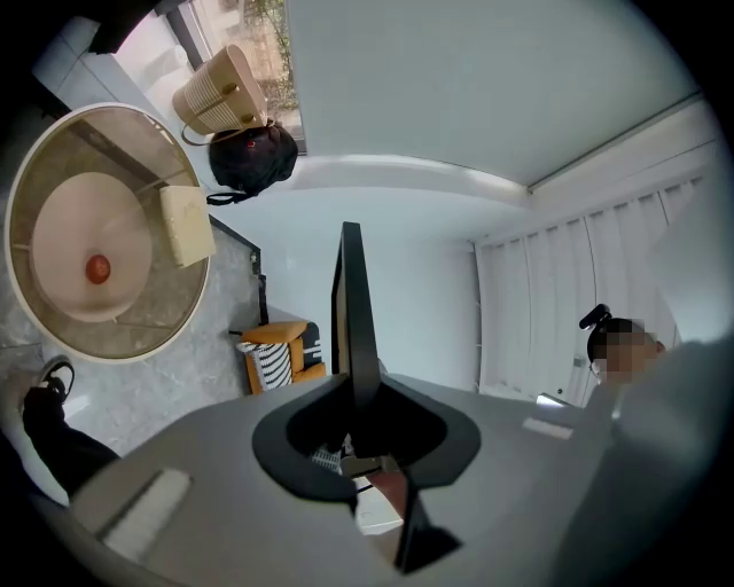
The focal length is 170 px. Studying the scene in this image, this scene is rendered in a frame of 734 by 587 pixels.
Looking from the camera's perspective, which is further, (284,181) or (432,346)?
(432,346)

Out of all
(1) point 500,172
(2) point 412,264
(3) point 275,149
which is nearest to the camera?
(3) point 275,149

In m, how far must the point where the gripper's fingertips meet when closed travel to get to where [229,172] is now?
0.840

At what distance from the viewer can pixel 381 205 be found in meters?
1.083

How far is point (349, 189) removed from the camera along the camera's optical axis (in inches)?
34.18

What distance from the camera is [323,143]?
0.722 meters

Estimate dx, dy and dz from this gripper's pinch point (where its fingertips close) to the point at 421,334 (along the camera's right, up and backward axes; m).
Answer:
(0.645, -0.444, -1.825)

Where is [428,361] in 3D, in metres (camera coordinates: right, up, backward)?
(0.757, -0.846, -1.934)

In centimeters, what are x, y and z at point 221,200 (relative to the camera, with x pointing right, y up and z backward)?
(-70.5, 45.2, -64.3)

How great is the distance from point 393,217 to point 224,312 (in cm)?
151.4

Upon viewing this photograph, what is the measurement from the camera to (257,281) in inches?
66.85

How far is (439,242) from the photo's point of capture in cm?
200.7

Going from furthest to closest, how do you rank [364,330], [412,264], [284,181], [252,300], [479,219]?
[412,264] → [252,300] → [479,219] → [284,181] → [364,330]

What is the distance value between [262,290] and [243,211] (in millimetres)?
1029

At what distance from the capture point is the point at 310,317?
179.5 cm

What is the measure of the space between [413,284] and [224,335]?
74.04 inches

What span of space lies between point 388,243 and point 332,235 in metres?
0.664

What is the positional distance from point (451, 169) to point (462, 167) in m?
0.105

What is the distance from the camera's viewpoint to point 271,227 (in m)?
1.216

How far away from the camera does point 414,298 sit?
1939 mm

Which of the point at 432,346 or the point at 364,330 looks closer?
the point at 364,330

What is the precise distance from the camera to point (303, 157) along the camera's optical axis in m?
0.802

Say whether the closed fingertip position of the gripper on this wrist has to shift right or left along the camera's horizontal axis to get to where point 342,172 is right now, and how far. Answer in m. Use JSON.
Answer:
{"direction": "left", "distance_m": 0.136}

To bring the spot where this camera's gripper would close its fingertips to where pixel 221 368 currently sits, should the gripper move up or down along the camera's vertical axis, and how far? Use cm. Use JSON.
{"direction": "down", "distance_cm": 50.1}

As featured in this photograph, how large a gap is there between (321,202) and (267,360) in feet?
3.751

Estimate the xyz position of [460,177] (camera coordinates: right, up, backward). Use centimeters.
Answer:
(63.7, 77.2, -94.9)

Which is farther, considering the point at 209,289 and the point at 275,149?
the point at 209,289
